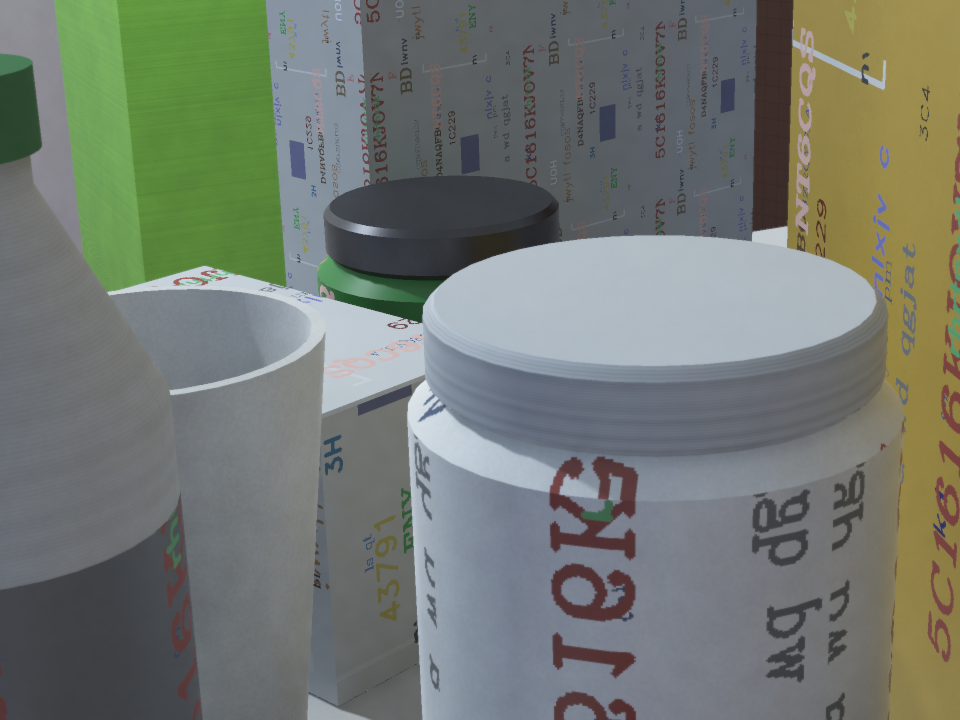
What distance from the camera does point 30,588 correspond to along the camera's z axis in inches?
10.29

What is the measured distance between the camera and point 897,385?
38.6 centimetres

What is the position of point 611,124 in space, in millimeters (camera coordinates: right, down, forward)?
(49, -88, 649)

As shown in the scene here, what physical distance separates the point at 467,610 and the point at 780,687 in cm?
5.2

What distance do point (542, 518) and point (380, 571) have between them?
0.17 meters

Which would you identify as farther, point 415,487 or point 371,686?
point 371,686

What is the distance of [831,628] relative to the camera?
0.28 meters

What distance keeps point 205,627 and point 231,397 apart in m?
0.05

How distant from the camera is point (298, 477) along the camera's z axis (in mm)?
370

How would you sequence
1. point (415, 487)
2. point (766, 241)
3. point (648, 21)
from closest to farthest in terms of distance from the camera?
point (415, 487) < point (648, 21) < point (766, 241)

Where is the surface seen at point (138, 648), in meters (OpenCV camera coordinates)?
(-0.055, 0.046, 0.277)

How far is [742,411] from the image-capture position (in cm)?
26.4

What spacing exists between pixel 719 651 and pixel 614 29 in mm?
403

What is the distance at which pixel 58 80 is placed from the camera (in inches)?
128.62

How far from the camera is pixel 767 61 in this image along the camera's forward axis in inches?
133.72

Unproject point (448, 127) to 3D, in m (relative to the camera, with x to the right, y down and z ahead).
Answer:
(-0.011, -0.080, 0.595)

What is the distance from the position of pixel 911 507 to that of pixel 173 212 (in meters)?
1.65

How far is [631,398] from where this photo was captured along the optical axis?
26.2cm

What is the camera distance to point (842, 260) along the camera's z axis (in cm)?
41.7

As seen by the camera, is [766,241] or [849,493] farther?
[766,241]

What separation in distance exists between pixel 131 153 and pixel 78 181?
1.112ft

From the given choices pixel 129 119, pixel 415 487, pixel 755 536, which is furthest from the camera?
pixel 129 119

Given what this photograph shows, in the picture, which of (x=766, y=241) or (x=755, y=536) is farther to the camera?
(x=766, y=241)
